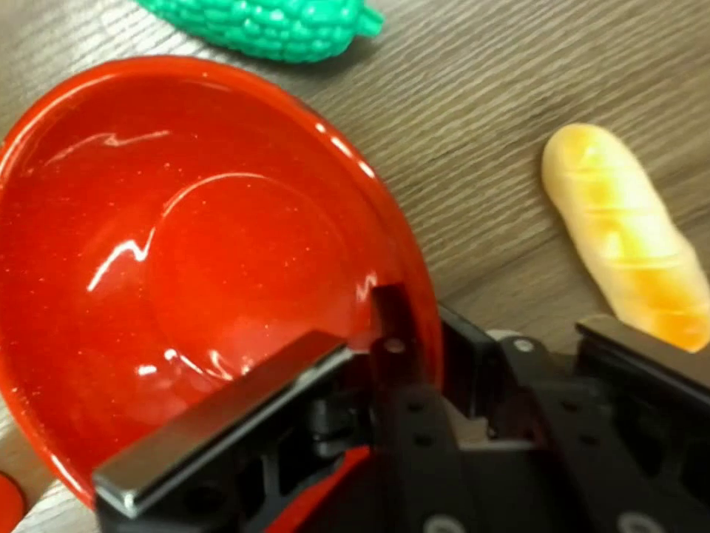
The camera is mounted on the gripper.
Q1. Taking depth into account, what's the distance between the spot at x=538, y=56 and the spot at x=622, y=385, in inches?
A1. 5.9 inches.

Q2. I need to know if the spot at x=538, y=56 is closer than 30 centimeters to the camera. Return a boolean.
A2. True

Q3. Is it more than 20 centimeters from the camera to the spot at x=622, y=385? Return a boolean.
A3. False

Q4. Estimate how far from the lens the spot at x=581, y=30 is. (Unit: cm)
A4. 21.6 centimeters.

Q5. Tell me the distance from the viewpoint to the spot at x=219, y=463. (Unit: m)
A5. 0.088 meters.

